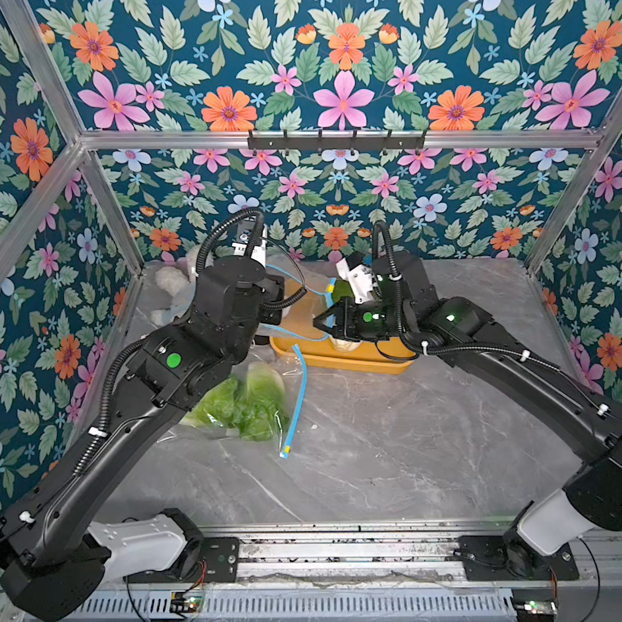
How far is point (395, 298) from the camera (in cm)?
56.9
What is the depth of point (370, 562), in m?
0.76
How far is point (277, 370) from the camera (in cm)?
95.5
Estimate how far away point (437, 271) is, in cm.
122.8
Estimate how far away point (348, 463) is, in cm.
86.8
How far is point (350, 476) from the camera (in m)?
0.86
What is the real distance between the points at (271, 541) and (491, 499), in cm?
43.8
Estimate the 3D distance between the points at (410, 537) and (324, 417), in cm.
28.5
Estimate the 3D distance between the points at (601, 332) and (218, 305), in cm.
96.9
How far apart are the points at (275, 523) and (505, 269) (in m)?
0.93
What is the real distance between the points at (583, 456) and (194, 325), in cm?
45.2
